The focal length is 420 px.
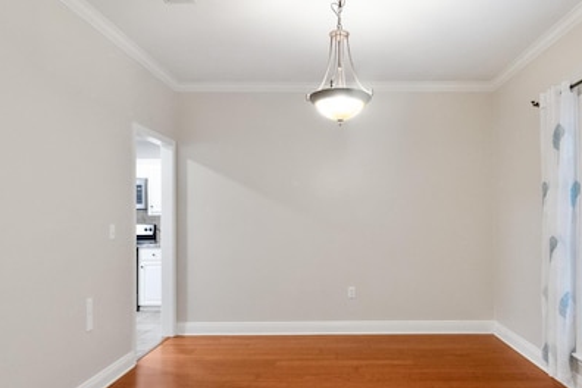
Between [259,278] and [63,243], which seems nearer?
[63,243]

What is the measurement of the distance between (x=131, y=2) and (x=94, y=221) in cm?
152

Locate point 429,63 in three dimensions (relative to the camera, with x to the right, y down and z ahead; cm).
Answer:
(131, -121, 389)

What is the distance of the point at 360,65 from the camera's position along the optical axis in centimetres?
394

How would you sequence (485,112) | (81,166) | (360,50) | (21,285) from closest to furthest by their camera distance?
(21,285) → (81,166) → (360,50) → (485,112)

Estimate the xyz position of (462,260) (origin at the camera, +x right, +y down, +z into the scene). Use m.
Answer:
(1.86, 0.73, 4.33)

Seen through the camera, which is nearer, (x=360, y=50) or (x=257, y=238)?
(x=360, y=50)

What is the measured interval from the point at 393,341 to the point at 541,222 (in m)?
1.84

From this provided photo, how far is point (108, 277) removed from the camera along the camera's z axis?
3.32 metres

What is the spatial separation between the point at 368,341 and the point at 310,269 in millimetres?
956

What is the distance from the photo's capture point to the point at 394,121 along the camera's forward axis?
14.7 ft

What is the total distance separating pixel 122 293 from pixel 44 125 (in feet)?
4.90

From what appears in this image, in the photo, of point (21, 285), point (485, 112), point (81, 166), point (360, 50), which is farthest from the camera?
point (485, 112)

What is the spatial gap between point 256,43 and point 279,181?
1482mm

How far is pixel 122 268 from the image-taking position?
356 cm

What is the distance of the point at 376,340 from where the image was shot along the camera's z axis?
415 cm

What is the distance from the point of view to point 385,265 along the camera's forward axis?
14.5ft

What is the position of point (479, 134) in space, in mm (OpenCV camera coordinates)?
(2059, -642, 4396)

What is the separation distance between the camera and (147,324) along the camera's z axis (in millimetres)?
5240

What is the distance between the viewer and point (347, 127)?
453 cm

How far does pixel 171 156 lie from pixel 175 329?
1828 millimetres

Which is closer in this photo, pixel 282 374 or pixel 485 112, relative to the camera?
pixel 282 374

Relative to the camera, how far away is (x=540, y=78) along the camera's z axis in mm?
3357
